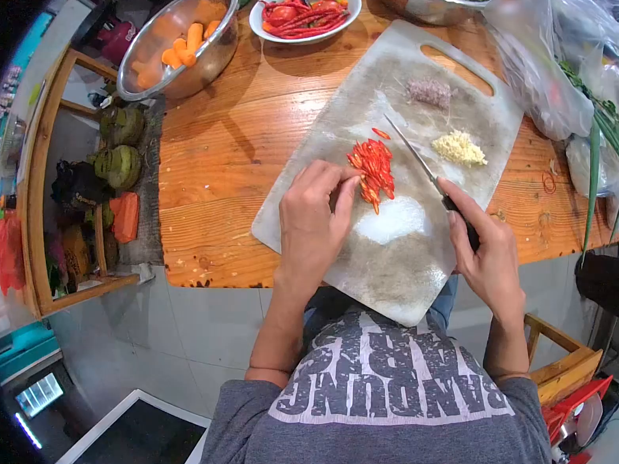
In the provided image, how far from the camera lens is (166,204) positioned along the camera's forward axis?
0.325 metres

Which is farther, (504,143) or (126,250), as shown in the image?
(126,250)

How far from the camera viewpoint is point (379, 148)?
0.263 meters

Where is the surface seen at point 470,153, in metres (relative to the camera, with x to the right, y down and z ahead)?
(0.192, -0.097, 0.235)

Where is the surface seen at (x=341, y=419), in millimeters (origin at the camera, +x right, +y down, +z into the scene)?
(21, 155, 156)

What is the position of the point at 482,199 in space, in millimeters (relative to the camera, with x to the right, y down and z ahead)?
(219, -43, 250)

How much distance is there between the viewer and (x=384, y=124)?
0.870 feet

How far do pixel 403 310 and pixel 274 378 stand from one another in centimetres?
18.4

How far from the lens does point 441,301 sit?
1.480ft

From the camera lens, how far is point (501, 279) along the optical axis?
0.176 meters

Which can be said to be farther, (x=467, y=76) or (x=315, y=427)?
(x=467, y=76)

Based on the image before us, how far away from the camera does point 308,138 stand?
279 millimetres

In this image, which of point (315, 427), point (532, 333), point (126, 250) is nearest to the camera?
point (315, 427)

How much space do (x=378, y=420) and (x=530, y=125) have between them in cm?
43.8

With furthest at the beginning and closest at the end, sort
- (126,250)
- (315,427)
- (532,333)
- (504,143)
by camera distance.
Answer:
(126,250) > (532,333) > (504,143) > (315,427)

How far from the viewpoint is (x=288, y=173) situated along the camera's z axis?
0.283m

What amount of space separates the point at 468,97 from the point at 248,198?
1.084 feet

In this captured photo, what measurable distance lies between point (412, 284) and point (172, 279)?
345 millimetres

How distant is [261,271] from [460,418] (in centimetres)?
28.3

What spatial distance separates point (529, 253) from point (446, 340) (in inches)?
7.51

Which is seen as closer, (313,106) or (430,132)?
(430,132)

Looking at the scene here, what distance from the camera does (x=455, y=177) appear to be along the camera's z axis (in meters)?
0.255

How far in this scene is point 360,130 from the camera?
272 millimetres
